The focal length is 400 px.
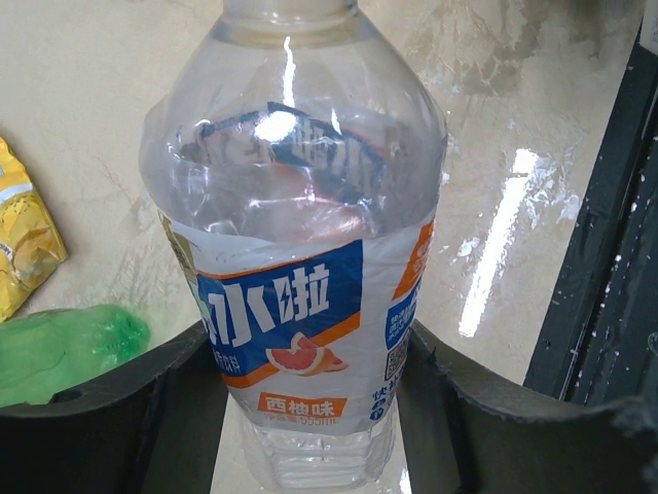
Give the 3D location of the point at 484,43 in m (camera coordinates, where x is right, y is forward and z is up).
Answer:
(0.126, 0.335, 0.174)

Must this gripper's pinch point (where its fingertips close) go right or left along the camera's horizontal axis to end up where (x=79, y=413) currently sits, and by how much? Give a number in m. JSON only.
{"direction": "left", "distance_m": 0.029}

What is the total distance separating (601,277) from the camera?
305 mm

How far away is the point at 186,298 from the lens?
0.34 m

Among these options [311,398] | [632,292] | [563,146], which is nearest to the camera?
[311,398]

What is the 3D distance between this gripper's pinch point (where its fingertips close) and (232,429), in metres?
0.22

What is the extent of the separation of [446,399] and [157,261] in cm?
32.3

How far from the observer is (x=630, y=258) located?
11.85 inches

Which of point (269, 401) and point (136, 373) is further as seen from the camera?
point (269, 401)

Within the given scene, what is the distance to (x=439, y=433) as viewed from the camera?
76 millimetres

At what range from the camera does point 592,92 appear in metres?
0.32

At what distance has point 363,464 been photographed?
0.14 meters

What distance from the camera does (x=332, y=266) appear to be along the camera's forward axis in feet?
0.26

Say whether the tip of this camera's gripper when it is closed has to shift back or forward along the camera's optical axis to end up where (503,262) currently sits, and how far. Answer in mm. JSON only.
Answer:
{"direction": "forward", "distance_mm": 166}

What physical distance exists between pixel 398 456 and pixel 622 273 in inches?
8.69

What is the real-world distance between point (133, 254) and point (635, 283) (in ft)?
1.33

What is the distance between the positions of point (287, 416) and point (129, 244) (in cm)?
29.5

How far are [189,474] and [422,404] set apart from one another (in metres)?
0.06

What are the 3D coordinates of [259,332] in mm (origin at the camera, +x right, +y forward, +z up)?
(-17, 91, -19)

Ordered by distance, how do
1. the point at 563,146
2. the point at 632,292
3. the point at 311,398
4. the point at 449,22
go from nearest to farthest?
1. the point at 311,398
2. the point at 632,292
3. the point at 563,146
4. the point at 449,22

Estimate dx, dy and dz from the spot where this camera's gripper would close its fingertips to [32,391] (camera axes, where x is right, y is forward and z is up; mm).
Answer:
(-169, 83, -58)

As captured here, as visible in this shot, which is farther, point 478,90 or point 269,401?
point 478,90

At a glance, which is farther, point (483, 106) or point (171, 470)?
point (483, 106)

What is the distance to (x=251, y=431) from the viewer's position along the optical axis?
0.12 metres

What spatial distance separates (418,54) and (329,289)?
1.052 ft

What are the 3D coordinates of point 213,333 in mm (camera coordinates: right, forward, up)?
(-30, 99, -21)

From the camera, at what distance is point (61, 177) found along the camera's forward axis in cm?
36.5
